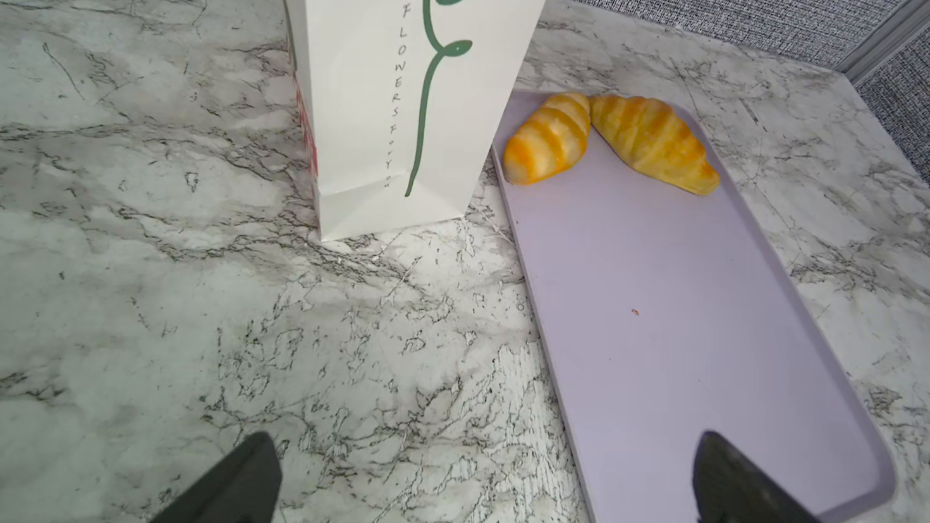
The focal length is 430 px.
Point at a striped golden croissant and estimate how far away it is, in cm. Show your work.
Pixel: (638, 123)
Endpoints: (615, 95), (697, 193)
Apparent span = sqrt((697 - 615)^2 + (193 - 95)^2) = 128 px
Real span: about 12.3 cm
Depth = focal length * real span / apparent span = 430 * 12.3 / 128 = 41.3 cm
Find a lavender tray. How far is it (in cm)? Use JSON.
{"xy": [685, 344], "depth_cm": 33.8}
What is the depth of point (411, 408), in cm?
26.0
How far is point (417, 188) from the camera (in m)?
0.291
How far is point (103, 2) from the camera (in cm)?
34.8
